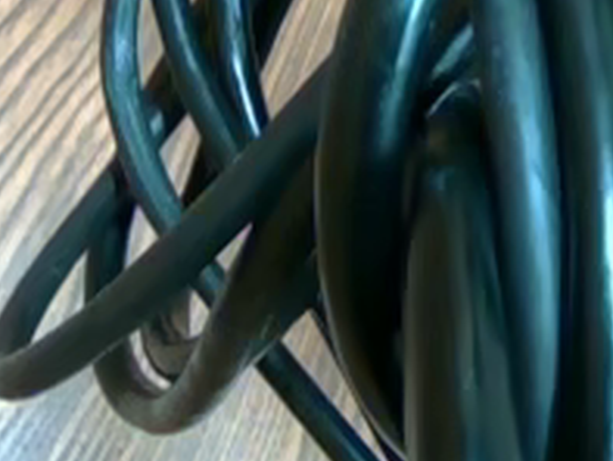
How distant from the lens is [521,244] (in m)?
0.069

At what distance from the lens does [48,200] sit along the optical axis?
37.9 centimetres

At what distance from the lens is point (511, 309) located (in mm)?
69

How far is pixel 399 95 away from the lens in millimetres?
73

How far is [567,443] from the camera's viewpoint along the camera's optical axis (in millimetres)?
73

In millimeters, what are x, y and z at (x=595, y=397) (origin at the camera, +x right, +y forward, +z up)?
(21, 71, -12)

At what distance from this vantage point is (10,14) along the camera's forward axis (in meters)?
0.395

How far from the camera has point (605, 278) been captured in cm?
7.0

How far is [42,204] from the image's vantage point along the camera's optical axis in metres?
0.378

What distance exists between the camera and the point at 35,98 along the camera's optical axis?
38.9 centimetres
